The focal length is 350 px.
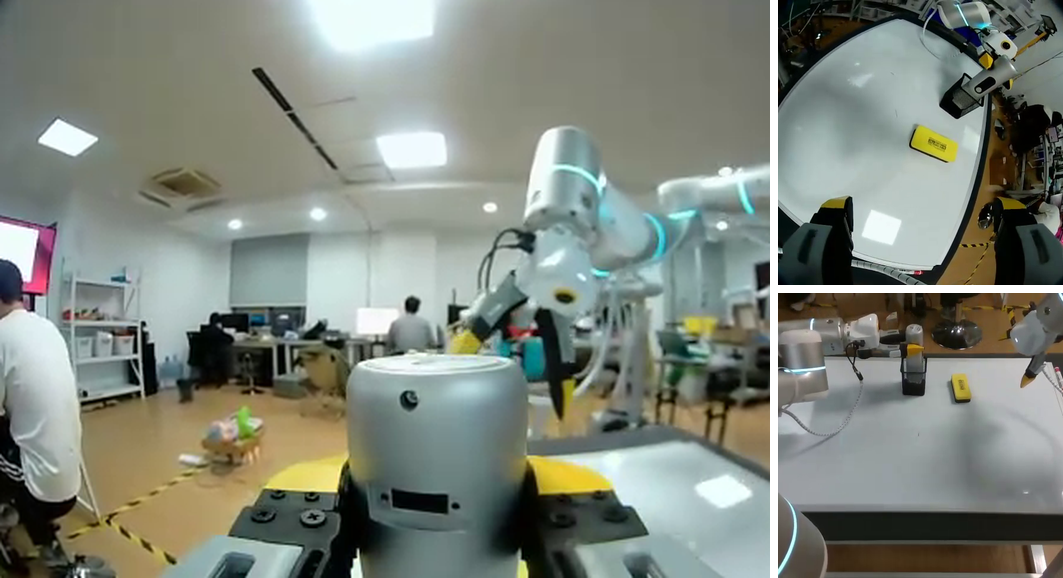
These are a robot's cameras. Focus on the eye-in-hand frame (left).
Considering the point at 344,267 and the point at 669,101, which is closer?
the point at 669,101

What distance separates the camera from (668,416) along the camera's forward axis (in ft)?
7.009

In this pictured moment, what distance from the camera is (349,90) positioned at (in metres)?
2.269

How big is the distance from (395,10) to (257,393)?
4.632 meters

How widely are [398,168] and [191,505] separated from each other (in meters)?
3.488

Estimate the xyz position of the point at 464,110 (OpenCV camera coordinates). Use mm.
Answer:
(572, -1425, 2469)

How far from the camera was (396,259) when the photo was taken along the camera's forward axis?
17.098ft

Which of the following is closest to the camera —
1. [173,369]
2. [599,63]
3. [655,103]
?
[599,63]

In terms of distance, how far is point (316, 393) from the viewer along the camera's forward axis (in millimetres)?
4001

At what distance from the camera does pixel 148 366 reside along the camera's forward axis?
3.965 metres

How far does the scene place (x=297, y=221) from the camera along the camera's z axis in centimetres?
505.2

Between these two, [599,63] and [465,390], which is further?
[599,63]

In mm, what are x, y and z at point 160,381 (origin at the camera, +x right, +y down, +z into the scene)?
(-3331, 1255, 4251)

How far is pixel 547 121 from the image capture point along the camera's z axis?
2450 mm

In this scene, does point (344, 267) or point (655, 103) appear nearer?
point (655, 103)

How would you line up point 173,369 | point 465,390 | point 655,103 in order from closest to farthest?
1. point 465,390
2. point 655,103
3. point 173,369

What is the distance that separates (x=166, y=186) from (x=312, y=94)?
2479 millimetres

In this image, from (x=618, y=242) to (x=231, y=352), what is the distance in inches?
212.93

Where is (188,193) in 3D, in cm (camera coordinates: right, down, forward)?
(-253.9, -122.8, 388.1)

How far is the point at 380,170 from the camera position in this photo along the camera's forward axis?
3698mm

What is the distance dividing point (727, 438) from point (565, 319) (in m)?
2.943

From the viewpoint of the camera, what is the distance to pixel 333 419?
343.3 cm

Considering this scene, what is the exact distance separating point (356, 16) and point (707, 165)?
3.570 metres
